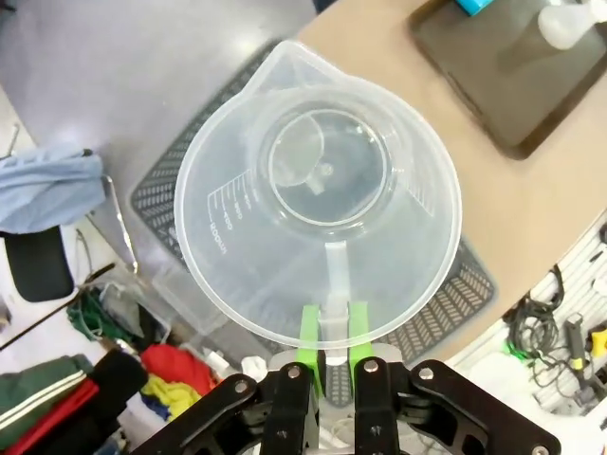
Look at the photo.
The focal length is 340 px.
depth from camera for pixel (111, 381)
Answer: Its depth is about 1.15 m.
depth from camera for pixel (139, 350)
Answer: Its depth is about 1.53 m.
depth from camera for pixel (498, 359)
Answer: Its depth is about 0.69 m.
depth from camera for pixel (84, 172)
Answer: Its depth is about 1.23 m.
depth from camera for pixel (116, 301)
Answer: Its depth is about 1.48 m.
depth from camera for pixel (174, 271)
Answer: Its depth is about 1.55 m.
